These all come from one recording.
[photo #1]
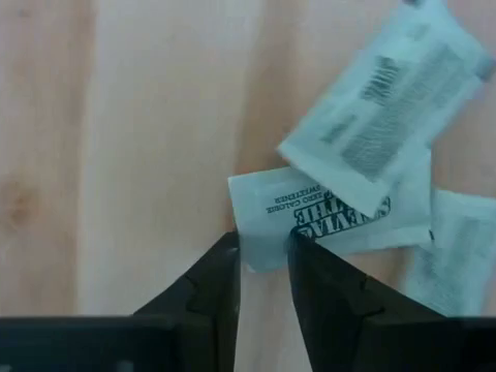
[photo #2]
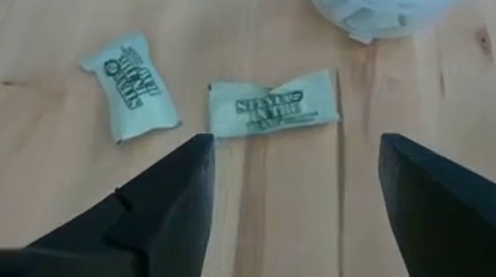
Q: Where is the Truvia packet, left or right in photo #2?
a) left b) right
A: a
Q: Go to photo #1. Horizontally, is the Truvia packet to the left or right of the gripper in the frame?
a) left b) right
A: b
